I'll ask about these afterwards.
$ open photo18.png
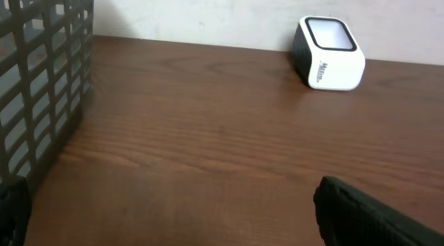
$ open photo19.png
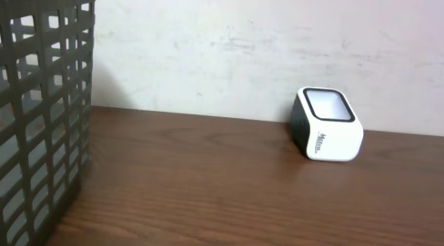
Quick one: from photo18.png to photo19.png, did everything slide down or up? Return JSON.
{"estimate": "down"}
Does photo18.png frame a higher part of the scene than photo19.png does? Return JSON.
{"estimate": "no"}
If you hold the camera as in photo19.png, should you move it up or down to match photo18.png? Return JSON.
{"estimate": "down"}
